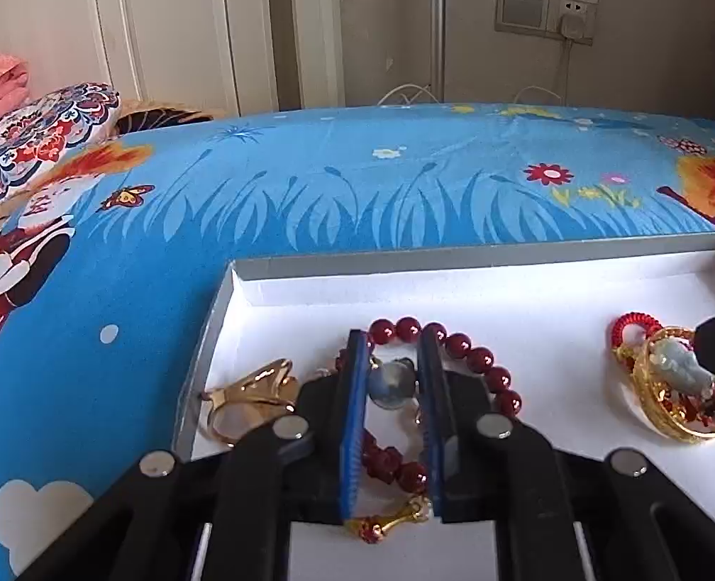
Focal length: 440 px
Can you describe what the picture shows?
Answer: A black gripper with blue-edged jaws reaches over a white-lined box of jewelry resting on a bright blue printed cover.
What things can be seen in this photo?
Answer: A shallow box holding a red bead bracelet and gold-colored jewelry, a blue patterned bed cover, a wall socket, and the gripper's jaws.
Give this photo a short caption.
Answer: Gripper over a box of jewelry
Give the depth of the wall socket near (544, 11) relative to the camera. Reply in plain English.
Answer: I'd estimate 56.5 cm.
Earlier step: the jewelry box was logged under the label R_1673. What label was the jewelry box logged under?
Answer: R_1673
